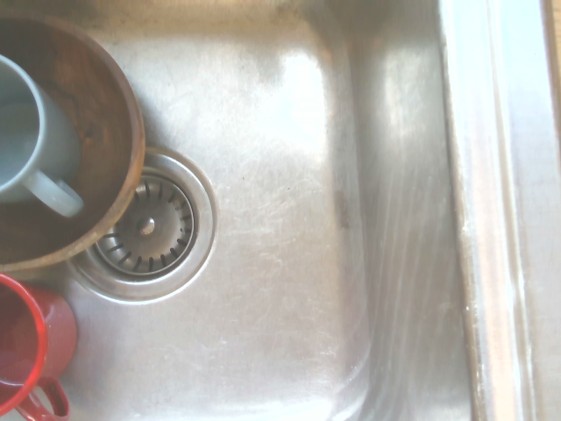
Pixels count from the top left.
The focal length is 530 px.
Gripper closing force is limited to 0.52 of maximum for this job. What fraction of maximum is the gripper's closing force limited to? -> The closing force is limited to 0.52 of maximum.
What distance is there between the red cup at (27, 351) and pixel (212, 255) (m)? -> roughly 0.150 meters
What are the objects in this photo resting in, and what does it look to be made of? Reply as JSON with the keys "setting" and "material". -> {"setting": "sink", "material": "metal"}
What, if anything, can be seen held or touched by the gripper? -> Nothing visible
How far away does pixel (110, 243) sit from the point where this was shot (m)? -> roughly 0.408 meters
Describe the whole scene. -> A metal sink is seen from above, with a round slotted strainer in its drain. On the left, a brown bowl holds a pale grey-blue mug, and a red mug sits just below the bowl. The rest of the basin is empty.
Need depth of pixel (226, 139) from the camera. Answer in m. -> roughly 0.412 meters
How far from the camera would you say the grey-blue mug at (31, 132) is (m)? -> roughly 0.396 meters
